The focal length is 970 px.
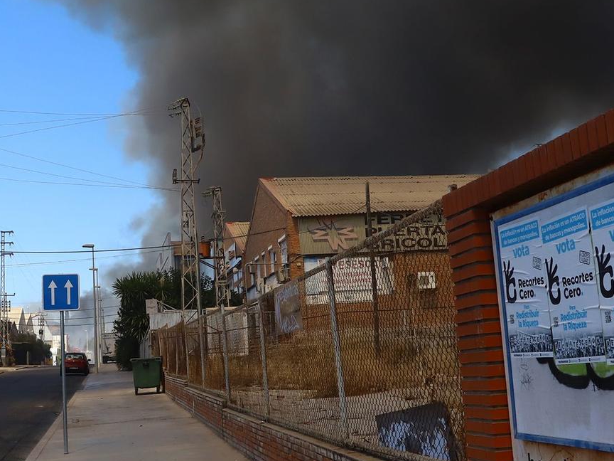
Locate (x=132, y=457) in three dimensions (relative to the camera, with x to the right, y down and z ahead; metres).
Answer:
(-2.26, 2.92, 12.54)

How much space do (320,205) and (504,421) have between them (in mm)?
38895

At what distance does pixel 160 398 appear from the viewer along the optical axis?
87.9 ft

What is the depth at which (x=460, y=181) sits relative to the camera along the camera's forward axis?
5222 cm

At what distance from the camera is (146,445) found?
13883 millimetres

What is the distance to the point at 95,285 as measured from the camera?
6835 centimetres

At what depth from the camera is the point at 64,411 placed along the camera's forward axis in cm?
1310

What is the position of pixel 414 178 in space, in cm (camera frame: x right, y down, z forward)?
(539, -265, 4984)

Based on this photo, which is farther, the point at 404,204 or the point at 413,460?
the point at 404,204

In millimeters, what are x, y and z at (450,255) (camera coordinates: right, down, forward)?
(759, 130, 5312)

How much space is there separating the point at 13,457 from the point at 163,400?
1163 centimetres

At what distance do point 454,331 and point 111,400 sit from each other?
2190 cm

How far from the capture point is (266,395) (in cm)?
1066

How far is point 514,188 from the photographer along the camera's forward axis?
4.51 m

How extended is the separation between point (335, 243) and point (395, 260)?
35.8 m

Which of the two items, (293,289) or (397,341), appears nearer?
(397,341)

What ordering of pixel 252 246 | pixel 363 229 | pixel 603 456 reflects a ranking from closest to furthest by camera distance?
pixel 603 456, pixel 363 229, pixel 252 246

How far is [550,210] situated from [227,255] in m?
55.3

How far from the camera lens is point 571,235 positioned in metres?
4.08

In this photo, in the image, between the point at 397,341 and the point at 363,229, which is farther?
the point at 363,229

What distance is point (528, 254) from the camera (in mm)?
4474

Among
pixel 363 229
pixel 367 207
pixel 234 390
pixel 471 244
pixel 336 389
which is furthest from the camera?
pixel 363 229

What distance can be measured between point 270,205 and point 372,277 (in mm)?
39321
